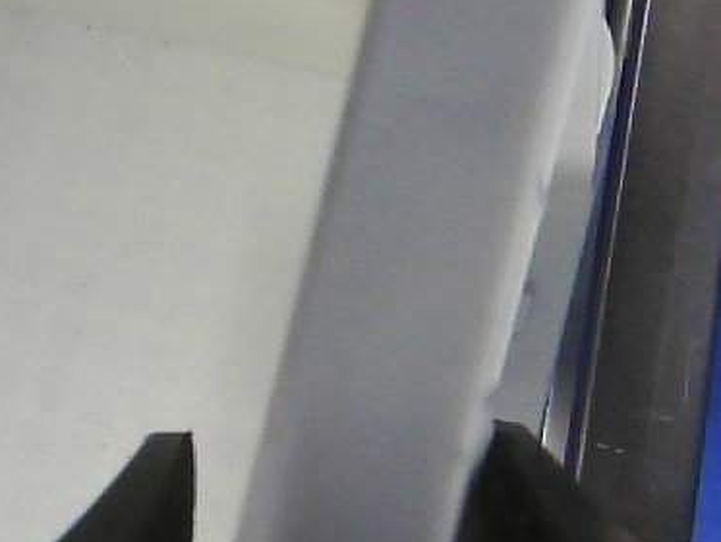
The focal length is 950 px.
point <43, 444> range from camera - 323 millimeters
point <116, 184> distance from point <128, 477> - 233 millimeters
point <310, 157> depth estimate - 310 millimeters
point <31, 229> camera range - 325 millimeters
